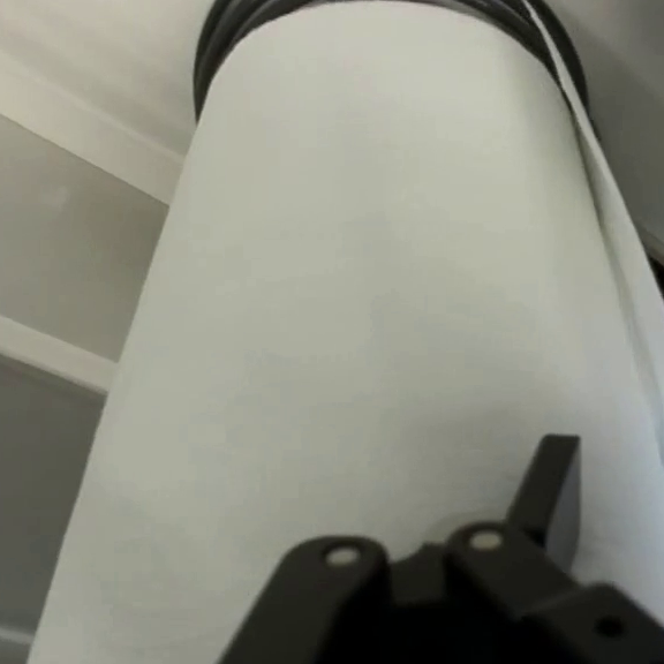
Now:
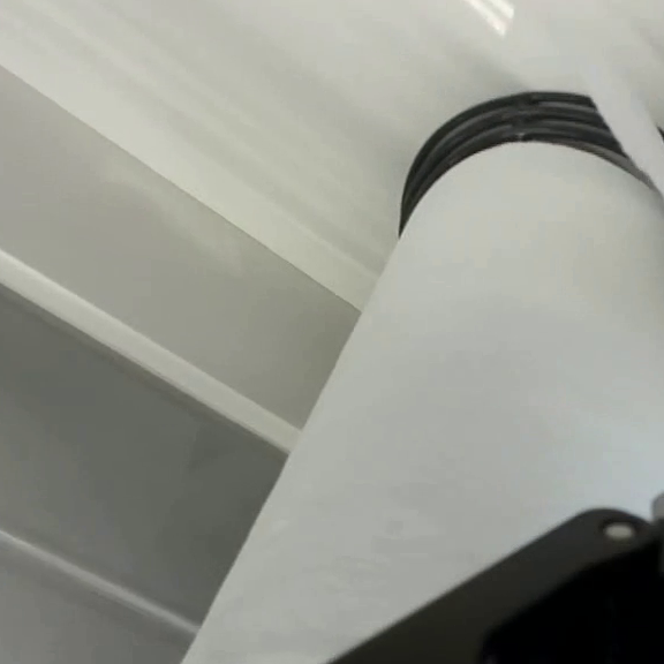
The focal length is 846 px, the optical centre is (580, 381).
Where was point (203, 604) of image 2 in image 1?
[15, 602]
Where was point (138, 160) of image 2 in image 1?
out of view
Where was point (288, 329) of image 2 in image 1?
[64, 228]
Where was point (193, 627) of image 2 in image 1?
[6, 634]
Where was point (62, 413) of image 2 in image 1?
out of view
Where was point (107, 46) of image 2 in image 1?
out of view
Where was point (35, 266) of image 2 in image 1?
out of view
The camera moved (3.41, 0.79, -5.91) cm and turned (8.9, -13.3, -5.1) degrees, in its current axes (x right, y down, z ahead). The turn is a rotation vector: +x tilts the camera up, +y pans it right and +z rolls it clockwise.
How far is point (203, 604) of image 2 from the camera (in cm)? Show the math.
Same point in image 1: (15, 602)
Lens distortion: small
With the camera's turn undone = (15, 602) rotated by (-8.9, 13.3, 5.1) degrees = (226, 673)
Shift in y = 673 - 604 = 69 px
Pixels from centre = 673 - 381 = 292 px
Depth = (focal length · move down - pixels from centre · move ahead) / shift = (846 · 0.79 - 292 · (-5.91)) / 69 = (668.34 - (-1725.72)) / 69 = 2394.06 / 69 = 34.7 cm
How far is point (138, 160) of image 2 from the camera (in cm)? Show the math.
Same point in image 1: out of view, so can't triangulate
Estimated depth ≈ 43.5 cm
